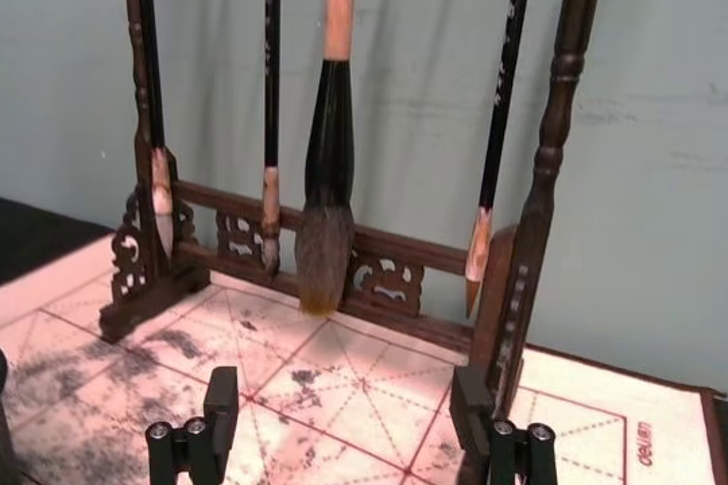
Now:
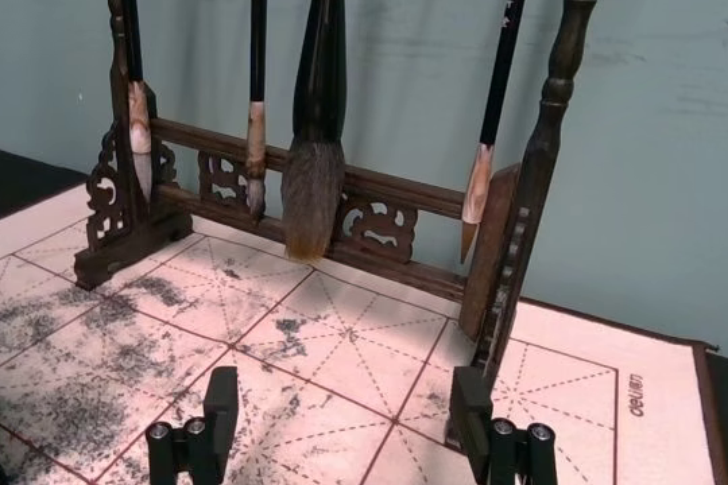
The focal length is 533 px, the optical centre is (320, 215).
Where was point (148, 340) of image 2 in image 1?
[170, 393]
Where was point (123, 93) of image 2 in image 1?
[146, 158]
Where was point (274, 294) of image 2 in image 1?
[289, 345]
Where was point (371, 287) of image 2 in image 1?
[383, 337]
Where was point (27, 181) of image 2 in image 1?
[54, 235]
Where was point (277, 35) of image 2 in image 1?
[288, 98]
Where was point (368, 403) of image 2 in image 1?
[381, 454]
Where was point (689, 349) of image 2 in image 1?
[697, 396]
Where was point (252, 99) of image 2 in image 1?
[267, 165]
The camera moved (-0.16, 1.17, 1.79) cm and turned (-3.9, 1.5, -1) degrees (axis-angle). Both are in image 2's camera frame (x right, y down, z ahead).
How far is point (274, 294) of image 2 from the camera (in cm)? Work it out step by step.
In image 1: (289, 345)
Lens distortion: small
Corrected for the turn = (289, 345) rotated by (3.9, -1.5, 1) degrees = (274, 307)
Parallax in y = 307 - 294 = 13 px
Pixels from centre = 307 - 215 = 92 px
Depth = (focal length * move down - pixels from centre * move ahead) / parallax = (533 * 1.17 - 92 * 1.79) / 13 = (623.61 - 164.68) / 13 = 458.93 / 13 = 35.3 cm
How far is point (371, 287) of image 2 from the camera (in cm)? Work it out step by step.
In image 1: (383, 337)
Lens distortion: small
Corrected for the turn = (383, 337) rotated by (3.9, -1.5, 1) degrees = (366, 300)
Parallax in y = 300 - 287 = 13 px
Pixels from centre = 300 - 215 = 85 px
Depth = (focal length * move down - pixels from centre * move ahead) / parallax = (533 * 1.17 - 85 * 1.79) / 13 = (623.61 - 152.15) / 13 = 471.46 / 13 = 36.3 cm
